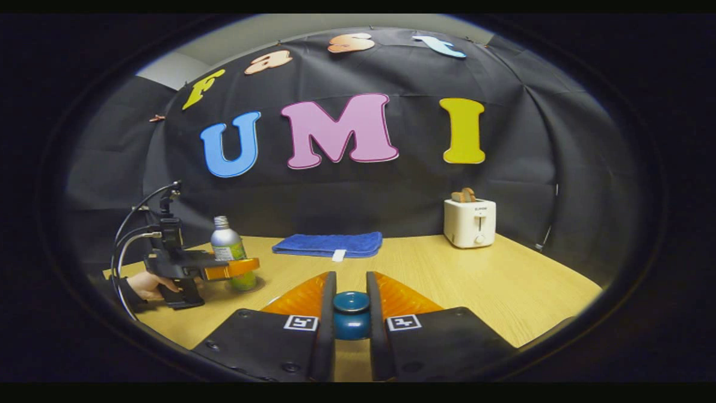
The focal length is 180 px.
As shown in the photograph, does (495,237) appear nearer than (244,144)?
Yes

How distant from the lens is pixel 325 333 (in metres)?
0.059

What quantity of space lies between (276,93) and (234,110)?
0.237 m

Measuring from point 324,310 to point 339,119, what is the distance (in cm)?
56.1

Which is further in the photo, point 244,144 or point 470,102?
point 244,144

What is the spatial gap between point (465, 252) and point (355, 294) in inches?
17.63

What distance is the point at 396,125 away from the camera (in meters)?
0.505

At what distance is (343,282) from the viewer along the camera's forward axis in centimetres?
35.2

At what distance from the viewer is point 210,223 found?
60.8 centimetres

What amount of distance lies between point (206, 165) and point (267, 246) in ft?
1.592

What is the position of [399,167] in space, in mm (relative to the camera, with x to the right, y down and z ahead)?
(129, -122, 551)

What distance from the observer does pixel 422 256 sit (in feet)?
1.476

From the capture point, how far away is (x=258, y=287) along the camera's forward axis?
30.5 cm

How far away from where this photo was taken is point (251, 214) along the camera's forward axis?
2.118 feet

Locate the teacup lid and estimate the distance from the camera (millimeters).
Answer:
(351, 302), 95 millimeters

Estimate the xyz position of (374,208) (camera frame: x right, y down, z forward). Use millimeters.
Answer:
(55, 27, 601)

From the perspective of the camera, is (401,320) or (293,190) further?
(293,190)

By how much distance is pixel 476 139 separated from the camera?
0.477m
